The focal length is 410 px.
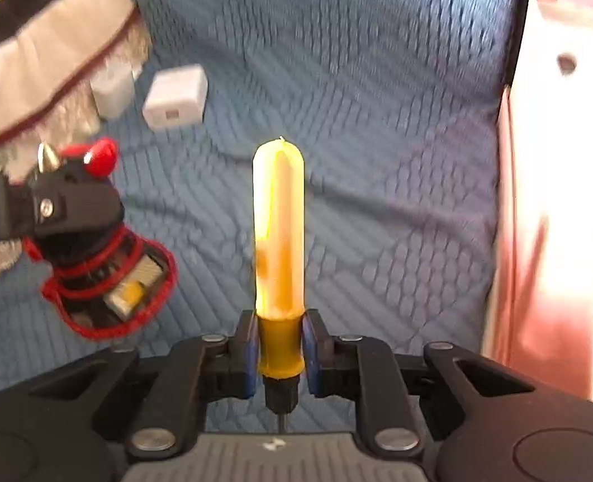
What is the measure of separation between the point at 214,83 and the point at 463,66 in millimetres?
227

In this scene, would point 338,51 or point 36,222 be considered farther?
point 338,51

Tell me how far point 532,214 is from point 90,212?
214mm

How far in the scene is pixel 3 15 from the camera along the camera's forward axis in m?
0.248

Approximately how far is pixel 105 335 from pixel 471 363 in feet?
0.596

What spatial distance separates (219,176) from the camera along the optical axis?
1.026ft

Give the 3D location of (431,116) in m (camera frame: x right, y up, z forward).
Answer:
(0.113, 0.101, 0.320)

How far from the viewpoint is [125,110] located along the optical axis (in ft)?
1.234

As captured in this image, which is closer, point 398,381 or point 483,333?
point 398,381

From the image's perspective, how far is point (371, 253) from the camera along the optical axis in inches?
10.35

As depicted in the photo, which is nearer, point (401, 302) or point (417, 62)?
point (401, 302)

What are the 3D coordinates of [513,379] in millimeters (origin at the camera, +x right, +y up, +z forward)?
(44, -28, 72)

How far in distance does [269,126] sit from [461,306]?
0.204 m

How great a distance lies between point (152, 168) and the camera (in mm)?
329

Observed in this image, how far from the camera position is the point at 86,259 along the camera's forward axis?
0.573 ft

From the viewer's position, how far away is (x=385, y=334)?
0.234 meters

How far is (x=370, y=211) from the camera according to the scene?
27.8 centimetres
